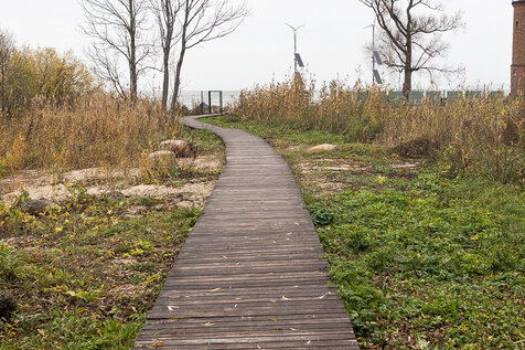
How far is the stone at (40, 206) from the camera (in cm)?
611.7
